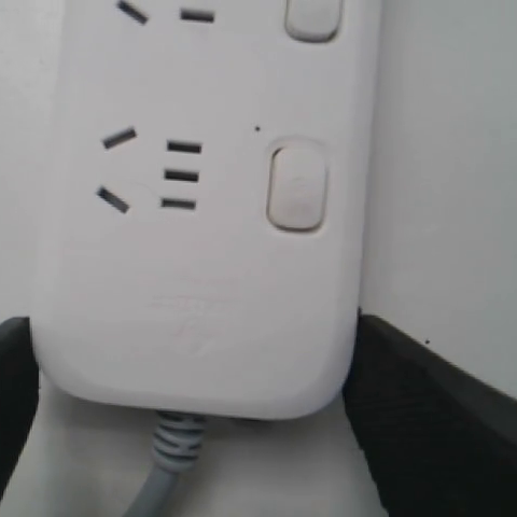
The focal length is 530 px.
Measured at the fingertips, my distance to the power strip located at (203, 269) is 0.026 m.
